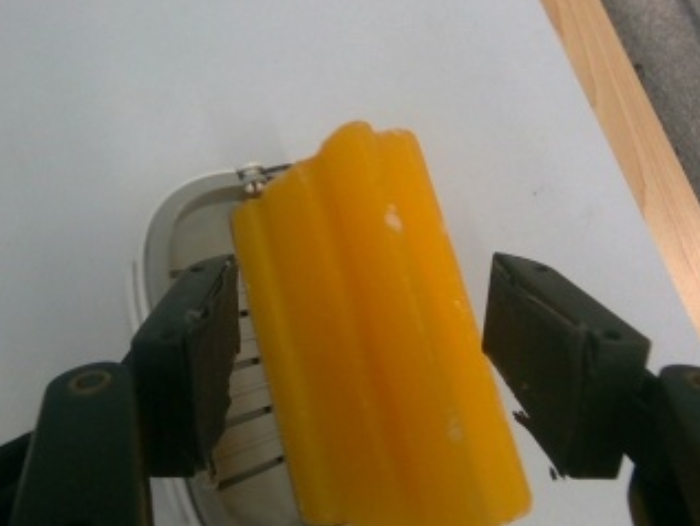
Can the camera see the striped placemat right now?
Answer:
No.
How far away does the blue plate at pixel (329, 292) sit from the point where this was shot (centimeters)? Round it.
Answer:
Not in view.
Distance from the orange ridged soap bar at pixel (378, 330) to the point at (690, 120) (centimeters)? Round it.
Answer:
128 centimeters.
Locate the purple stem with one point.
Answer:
Not found.
The point at (630, 191) and the point at (1, 405): which of them is farther from the lens?
Answer:
The point at (630, 191).
Range to the point at (140, 226) (centimeters)? Round it.
Answer:
19 centimeters.
